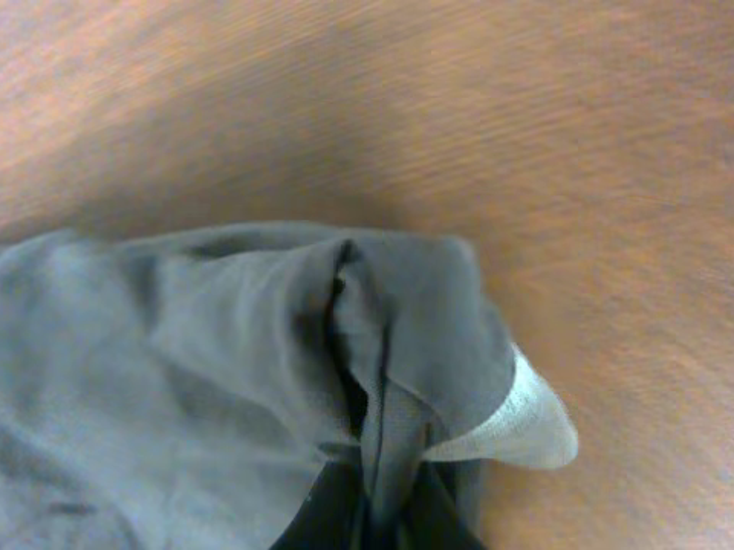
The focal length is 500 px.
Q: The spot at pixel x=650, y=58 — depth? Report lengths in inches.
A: 5.6 inches
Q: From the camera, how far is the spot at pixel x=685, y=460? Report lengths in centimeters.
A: 12.0 centimeters
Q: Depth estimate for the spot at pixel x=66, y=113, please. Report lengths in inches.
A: 9.3 inches
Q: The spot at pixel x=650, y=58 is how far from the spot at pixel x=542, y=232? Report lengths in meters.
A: 0.060 meters
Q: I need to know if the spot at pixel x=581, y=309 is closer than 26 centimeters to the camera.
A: yes
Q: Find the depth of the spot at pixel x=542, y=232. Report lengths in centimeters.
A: 14.4 centimeters
